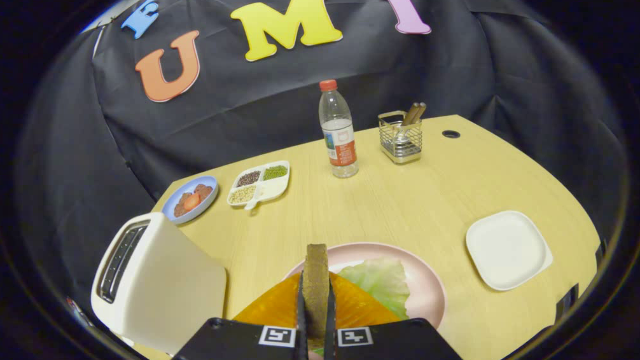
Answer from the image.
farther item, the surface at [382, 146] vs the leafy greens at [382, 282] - the surface at [382, 146]
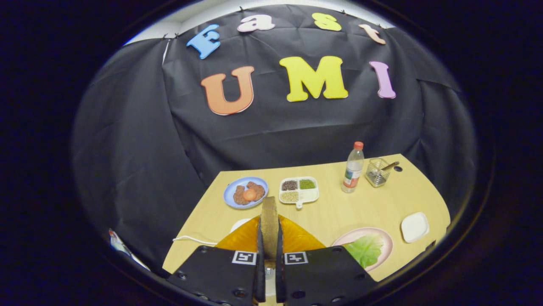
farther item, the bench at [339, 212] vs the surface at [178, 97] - the surface at [178, 97]
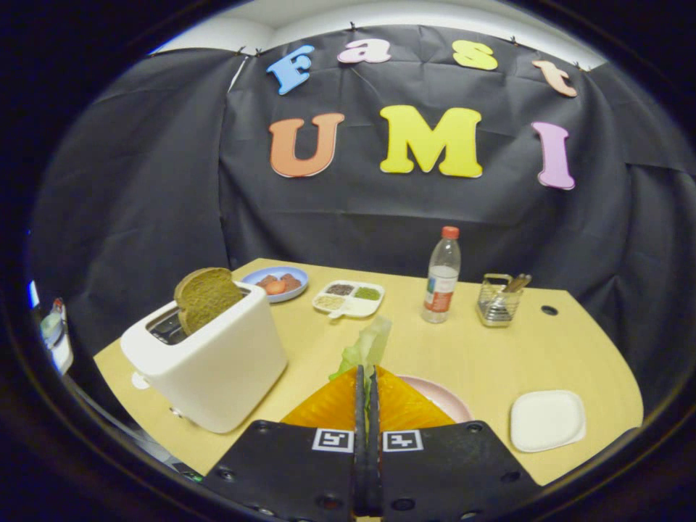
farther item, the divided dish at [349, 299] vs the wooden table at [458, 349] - the divided dish
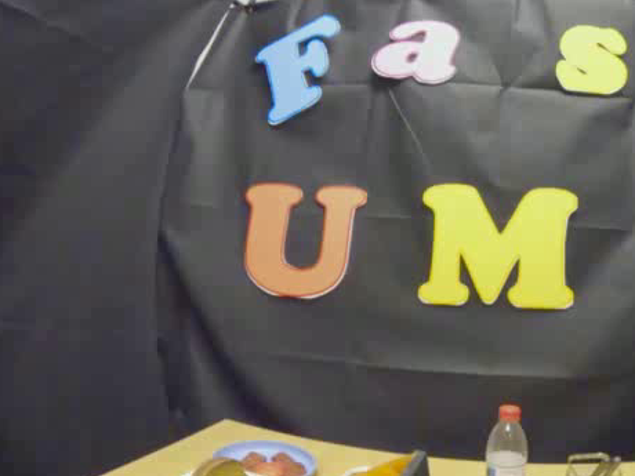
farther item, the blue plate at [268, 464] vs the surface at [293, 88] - the surface at [293, 88]
